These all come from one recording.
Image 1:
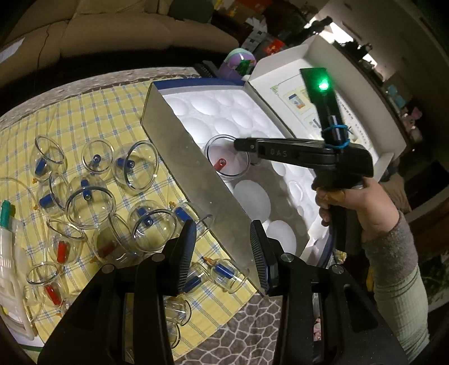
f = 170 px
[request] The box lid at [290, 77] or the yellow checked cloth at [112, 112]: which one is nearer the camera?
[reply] the yellow checked cloth
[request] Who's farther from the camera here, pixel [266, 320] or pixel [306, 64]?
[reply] pixel [306, 64]
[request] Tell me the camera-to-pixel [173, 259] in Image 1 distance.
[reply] 7.8 centimetres
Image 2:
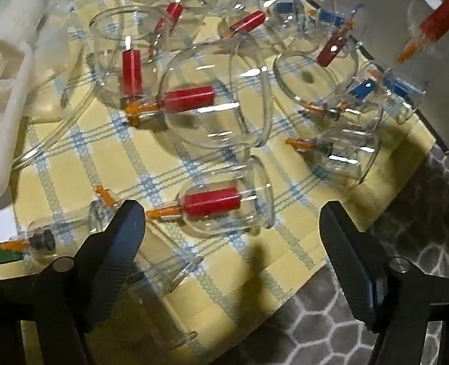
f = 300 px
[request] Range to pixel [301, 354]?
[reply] 16.3 centimetres
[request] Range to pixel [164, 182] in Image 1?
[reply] 28.4 centimetres
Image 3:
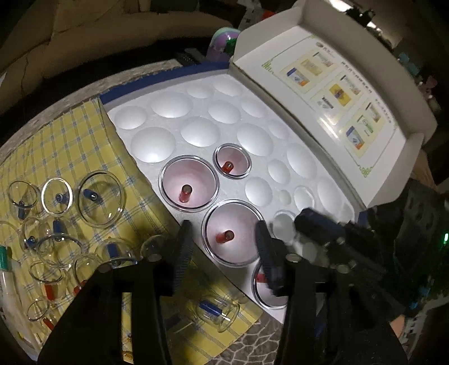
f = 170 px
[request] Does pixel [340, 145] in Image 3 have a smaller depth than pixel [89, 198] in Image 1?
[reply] nope
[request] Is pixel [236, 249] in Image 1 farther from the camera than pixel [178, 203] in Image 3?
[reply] yep
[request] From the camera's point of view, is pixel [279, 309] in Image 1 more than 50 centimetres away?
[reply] nope
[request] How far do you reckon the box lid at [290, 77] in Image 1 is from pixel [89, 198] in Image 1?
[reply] 54.0 centimetres
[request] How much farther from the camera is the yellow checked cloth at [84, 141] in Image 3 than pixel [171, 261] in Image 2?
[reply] 7.5 centimetres
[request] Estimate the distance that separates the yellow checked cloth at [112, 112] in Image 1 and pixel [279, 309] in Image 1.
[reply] 53.4 centimetres
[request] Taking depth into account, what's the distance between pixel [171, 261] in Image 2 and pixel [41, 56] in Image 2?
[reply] 17.2 centimetres
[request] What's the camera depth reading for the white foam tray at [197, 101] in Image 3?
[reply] 24.9 centimetres
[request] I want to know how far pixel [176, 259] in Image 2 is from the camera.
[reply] 16.4 centimetres
